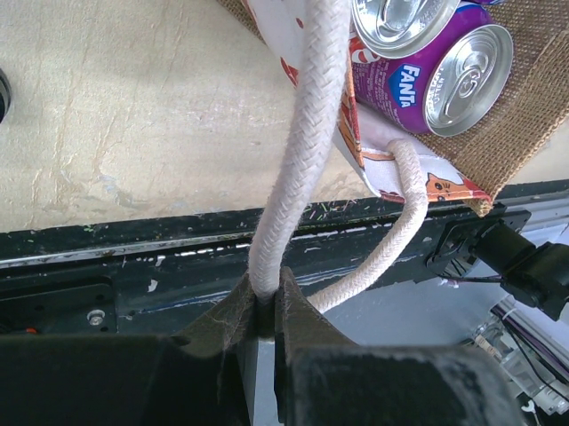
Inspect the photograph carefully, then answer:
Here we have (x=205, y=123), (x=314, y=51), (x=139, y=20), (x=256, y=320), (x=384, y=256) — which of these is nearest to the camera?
(x=314, y=51)

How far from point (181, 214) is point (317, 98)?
0.743ft

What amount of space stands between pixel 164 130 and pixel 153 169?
31mm

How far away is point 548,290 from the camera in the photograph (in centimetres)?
41.5

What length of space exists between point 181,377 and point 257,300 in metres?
0.07

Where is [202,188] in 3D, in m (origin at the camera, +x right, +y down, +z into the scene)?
(-0.068, -0.022, 0.271)

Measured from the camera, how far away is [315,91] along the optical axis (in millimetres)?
72

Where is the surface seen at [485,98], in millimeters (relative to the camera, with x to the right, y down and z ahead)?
(100, -60, 174)

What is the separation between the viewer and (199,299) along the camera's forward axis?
33.8 cm

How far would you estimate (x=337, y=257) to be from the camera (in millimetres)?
401

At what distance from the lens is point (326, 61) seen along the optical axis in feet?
0.23

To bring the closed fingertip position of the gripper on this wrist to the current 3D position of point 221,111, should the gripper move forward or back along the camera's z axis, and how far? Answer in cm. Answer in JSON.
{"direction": "forward", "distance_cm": 9.3}

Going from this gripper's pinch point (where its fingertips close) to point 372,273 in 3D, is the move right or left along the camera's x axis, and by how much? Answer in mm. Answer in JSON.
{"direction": "right", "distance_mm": 46}

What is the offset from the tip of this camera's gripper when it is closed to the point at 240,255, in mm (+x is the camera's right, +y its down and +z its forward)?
(-38, 12, 182)

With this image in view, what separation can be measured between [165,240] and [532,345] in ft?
2.70

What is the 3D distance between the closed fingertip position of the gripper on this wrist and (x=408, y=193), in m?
0.07

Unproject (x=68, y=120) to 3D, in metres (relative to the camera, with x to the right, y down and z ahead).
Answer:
(-0.130, -0.057, 0.202)

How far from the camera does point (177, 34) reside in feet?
0.66

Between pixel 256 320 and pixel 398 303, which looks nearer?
pixel 256 320

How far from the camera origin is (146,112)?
21.9cm

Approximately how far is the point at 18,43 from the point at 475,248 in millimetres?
558

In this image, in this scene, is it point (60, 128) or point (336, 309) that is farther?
point (336, 309)

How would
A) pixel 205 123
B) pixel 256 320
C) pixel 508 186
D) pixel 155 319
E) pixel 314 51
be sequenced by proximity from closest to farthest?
pixel 314 51 → pixel 256 320 → pixel 205 123 → pixel 155 319 → pixel 508 186

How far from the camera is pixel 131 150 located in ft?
0.75

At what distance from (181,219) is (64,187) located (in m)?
0.09

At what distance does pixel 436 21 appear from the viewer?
0.441ft
